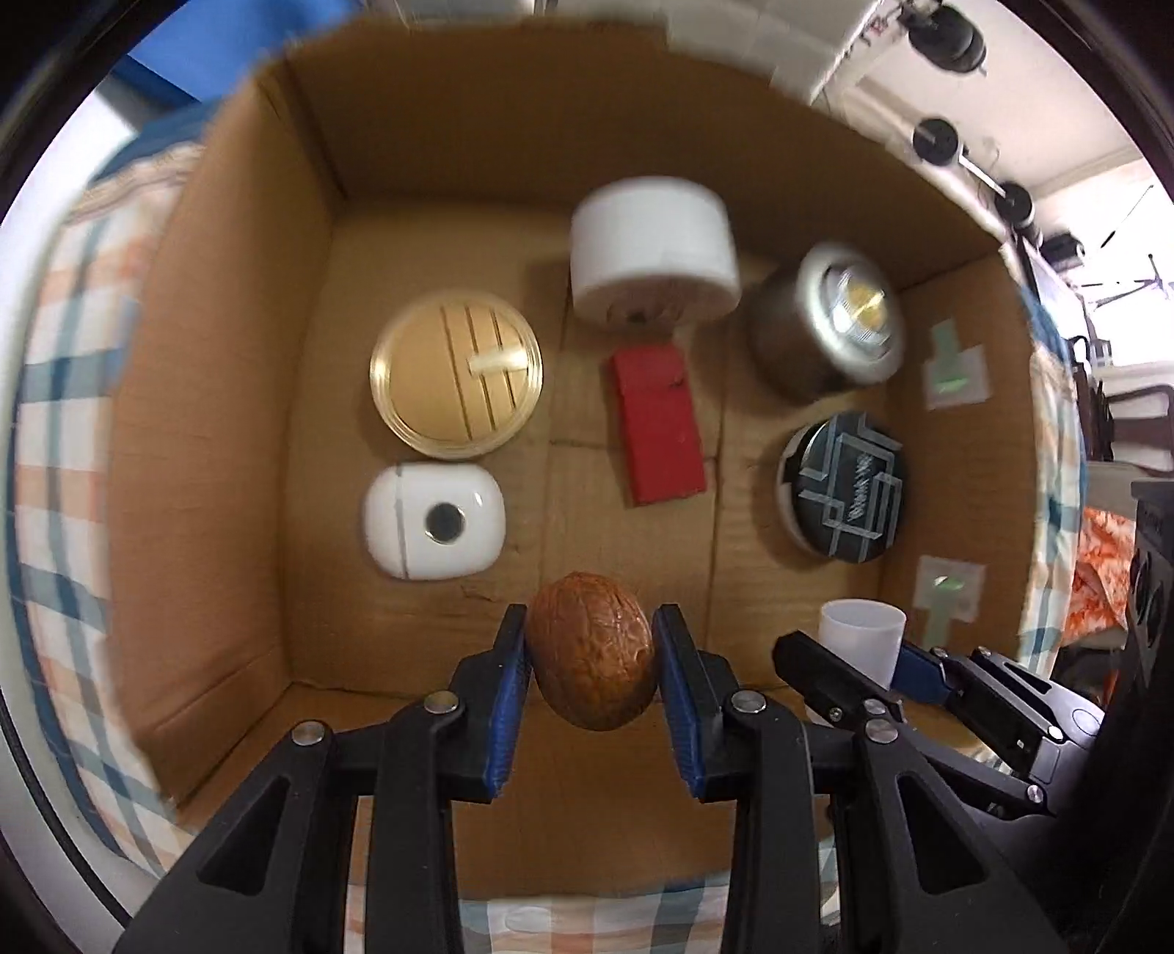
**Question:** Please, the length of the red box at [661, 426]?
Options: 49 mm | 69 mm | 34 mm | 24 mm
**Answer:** 69 mm

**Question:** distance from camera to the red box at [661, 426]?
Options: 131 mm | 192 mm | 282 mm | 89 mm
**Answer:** 192 mm

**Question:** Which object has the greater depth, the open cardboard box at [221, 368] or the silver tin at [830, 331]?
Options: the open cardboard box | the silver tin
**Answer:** the silver tin

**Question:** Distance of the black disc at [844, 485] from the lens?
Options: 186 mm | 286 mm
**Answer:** 186 mm

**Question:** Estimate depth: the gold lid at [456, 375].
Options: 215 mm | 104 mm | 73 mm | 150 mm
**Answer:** 150 mm

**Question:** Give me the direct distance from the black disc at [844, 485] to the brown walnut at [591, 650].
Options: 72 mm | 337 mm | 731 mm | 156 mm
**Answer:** 156 mm

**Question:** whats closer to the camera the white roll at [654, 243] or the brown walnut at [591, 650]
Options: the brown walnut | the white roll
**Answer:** the brown walnut

